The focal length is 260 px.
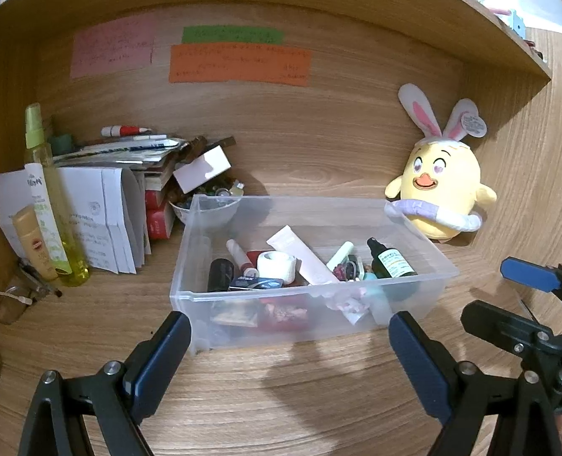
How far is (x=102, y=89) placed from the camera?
11.21 inches

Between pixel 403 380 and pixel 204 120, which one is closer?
pixel 403 380

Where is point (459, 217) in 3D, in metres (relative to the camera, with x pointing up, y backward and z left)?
(0.019, -0.315, -0.264)

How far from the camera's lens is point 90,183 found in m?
0.213

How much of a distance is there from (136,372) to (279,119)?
386mm

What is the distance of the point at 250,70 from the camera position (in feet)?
1.085

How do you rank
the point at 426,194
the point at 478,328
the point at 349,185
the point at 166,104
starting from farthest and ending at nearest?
the point at 349,185
the point at 426,194
the point at 166,104
the point at 478,328

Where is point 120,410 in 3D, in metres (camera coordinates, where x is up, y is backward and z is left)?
(-0.048, -0.046, 0.044)

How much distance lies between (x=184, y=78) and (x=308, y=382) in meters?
0.410

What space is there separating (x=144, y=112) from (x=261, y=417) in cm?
41.1

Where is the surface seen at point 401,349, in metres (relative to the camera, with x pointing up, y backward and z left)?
(-0.051, -0.091, -0.051)

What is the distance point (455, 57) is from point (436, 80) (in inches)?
3.04

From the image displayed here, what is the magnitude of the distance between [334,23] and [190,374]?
0.491 m

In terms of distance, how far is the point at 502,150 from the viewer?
0.307m

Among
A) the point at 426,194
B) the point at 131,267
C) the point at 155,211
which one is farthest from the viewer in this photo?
the point at 426,194

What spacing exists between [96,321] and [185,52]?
36.9 centimetres

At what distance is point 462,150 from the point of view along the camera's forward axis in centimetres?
33.2

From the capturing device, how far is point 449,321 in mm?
244

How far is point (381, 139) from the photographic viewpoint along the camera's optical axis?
42.7cm

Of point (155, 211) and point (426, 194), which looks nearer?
point (155, 211)

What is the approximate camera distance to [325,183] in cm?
45.2

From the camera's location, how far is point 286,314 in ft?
0.625

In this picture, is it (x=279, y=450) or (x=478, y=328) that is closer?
(x=478, y=328)
